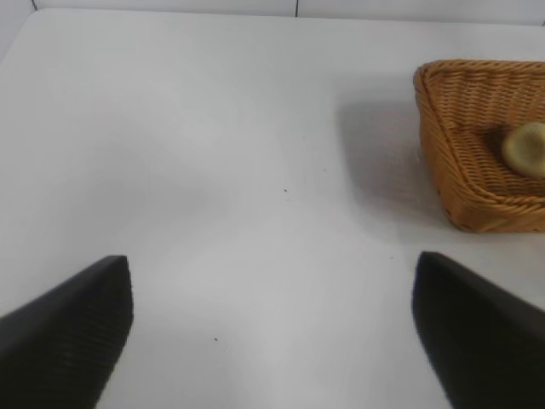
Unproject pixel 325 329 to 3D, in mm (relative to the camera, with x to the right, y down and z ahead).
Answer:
(40, 113, 368)

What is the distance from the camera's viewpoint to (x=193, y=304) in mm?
375

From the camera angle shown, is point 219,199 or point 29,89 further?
point 29,89

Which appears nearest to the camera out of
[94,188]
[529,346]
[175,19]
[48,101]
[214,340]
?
[529,346]

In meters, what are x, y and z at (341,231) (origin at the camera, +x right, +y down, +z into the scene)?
(0.062, 0.037, 0.432)

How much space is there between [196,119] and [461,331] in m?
0.457

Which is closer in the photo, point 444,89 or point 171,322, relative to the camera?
point 171,322

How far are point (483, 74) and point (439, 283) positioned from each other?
0.431 meters

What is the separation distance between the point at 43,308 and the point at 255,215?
351mm

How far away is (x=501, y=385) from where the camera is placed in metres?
0.083

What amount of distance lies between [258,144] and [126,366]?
26.4cm

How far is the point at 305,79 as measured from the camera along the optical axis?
0.576 metres

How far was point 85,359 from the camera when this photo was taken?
9.7 centimetres

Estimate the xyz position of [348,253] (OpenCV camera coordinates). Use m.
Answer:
(0.067, 0.057, 0.416)

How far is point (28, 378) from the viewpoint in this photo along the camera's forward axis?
0.246 ft

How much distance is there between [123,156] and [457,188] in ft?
1.104

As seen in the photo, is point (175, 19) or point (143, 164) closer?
point (143, 164)

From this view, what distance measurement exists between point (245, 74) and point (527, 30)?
1.461 feet

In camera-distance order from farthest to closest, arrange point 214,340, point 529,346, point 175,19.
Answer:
1. point 175,19
2. point 214,340
3. point 529,346

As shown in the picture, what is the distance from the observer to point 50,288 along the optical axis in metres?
0.377

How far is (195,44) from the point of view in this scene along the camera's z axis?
609 mm

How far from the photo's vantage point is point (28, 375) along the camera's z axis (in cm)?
7.5

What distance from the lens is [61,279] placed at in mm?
382
